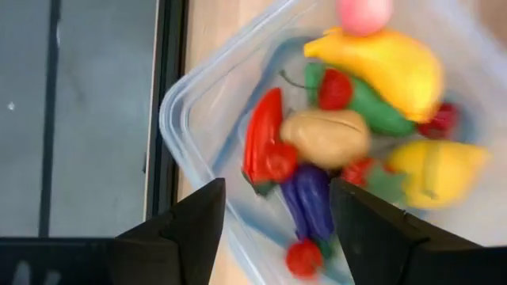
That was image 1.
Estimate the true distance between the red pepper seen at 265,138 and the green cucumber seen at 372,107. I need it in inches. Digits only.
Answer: 2.8
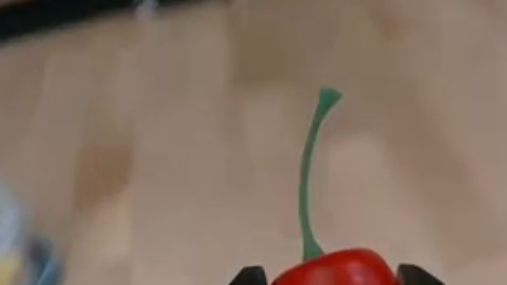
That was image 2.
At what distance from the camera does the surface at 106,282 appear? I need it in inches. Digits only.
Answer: 13.8
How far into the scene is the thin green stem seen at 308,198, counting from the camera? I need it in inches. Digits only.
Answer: 14.5
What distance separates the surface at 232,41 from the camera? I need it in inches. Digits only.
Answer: 21.5
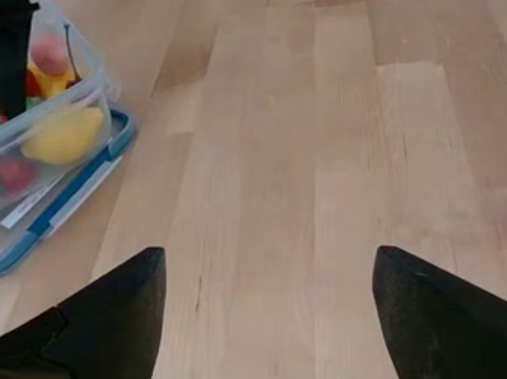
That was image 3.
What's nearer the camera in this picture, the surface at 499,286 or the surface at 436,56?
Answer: surface at 499,286
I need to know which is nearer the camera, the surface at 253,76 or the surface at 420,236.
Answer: surface at 420,236
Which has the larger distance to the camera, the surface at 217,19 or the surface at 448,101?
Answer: surface at 217,19
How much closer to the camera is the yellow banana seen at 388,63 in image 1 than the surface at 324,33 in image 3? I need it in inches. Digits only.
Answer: 11.0
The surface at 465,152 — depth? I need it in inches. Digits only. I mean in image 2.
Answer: 14.6
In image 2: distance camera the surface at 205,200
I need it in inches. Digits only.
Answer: 15.4
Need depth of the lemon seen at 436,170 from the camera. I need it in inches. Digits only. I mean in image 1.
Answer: 5.5
